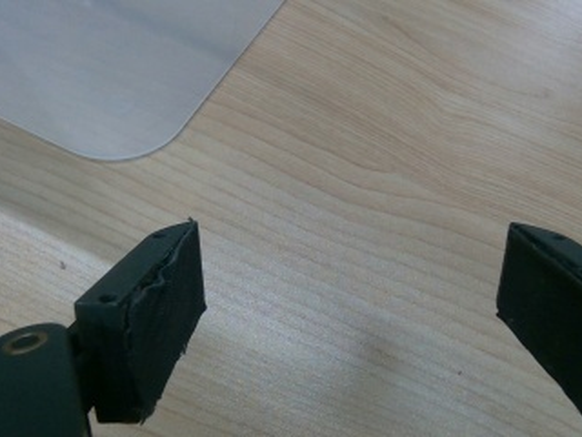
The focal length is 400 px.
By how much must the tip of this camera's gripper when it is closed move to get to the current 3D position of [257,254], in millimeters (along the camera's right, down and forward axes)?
(-28, 6, 33)

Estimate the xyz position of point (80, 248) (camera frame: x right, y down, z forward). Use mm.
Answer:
(-70, 10, 137)

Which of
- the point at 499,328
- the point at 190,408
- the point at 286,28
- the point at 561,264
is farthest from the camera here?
the point at 286,28

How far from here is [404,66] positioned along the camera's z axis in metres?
0.196

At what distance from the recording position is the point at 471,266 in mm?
152

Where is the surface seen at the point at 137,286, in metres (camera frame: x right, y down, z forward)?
(-0.026, 0.011, 0.068)

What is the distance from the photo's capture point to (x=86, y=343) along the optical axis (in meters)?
0.063

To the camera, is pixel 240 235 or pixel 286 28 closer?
pixel 240 235

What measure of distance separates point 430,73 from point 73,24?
167 millimetres

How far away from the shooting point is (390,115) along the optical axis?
0.590ft

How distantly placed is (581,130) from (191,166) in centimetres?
19.2

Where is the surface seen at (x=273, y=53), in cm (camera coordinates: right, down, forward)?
(-0.8, -7.8, 18.8)

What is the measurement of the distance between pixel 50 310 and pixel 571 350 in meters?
0.140

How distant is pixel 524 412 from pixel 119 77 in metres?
0.202

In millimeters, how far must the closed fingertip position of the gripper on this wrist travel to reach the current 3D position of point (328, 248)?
37

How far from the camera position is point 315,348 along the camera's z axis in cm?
13.2

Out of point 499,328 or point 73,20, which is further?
point 73,20

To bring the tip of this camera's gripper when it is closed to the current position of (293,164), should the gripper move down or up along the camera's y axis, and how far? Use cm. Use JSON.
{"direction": "up", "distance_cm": 2.8}

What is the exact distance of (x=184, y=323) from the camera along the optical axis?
3.46 inches

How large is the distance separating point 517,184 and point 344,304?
0.101 meters

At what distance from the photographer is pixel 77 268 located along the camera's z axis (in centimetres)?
13.4

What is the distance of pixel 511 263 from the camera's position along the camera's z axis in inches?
3.48

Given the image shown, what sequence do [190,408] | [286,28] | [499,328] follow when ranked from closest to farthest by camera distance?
[190,408] < [499,328] < [286,28]

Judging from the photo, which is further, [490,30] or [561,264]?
[490,30]

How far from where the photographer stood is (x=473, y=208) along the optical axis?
16.4 centimetres

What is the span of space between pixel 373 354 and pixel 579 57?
0.215m

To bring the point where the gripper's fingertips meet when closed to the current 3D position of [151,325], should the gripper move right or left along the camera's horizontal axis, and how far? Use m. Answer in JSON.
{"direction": "left", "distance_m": 0.040}
